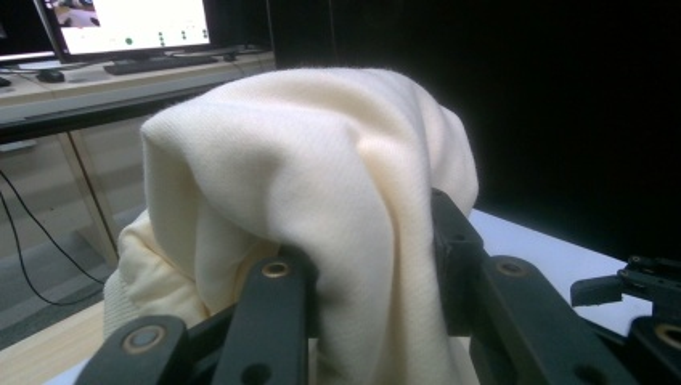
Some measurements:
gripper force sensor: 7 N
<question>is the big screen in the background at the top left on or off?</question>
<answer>it's on, showing a mostly white display.</answer>
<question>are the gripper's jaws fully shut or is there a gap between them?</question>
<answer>partly open, with fabric between them</answer>
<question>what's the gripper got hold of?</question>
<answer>a cream-coloured piece of fabric</answer>
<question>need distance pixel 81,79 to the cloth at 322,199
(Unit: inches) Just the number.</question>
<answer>59.0</answer>
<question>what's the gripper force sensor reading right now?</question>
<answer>7 N</answer>
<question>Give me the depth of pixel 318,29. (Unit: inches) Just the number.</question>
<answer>51.8</answer>
